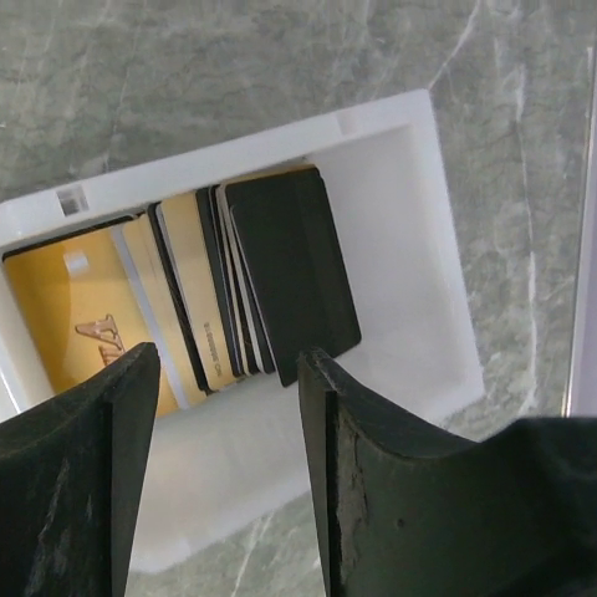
Depth-wise, along the approach, the gold card located at (70,285) lies in front of the fingers by 0.049m.
Relative to the jaws, the side-to-side position of the gold card located at (70,285) is 0.070m left.
The side-to-side move that centers the gripper on the white plastic tray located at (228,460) is 0.004m left.
The scene depth at the white plastic tray is 0.186m.
